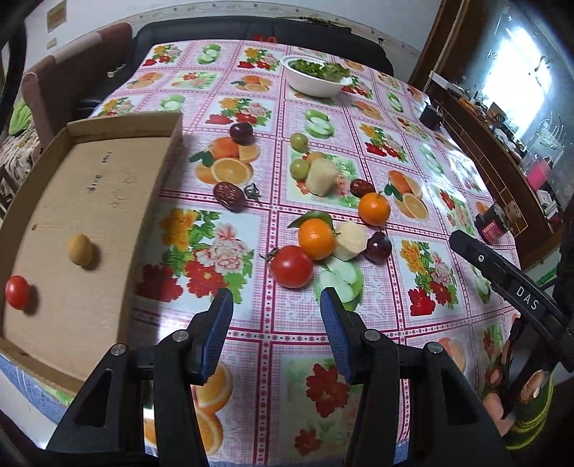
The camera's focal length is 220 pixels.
Please estimate how far the spot at pixel <92, 194> lies from the spot at pixel <263, 178>. Give it in centimeters. Answer: 19.6cm
i need the depth for the spot at pixel <210, 300>
Give it in centimeters. Answer: 15.9cm
Find the real distance, not the image one, between the spot at pixel <302, 146> and the spot at pixel <190, 356>. Give it in centimeters. Answer: 26.0cm
what is distance of the spot at pixel <225, 153> to the camera
Give it in centimeters. Answer: 24.7cm
In this picture, how far from the camera is the spot at pixel <92, 194> (centimeters)? Answer: 17.6cm
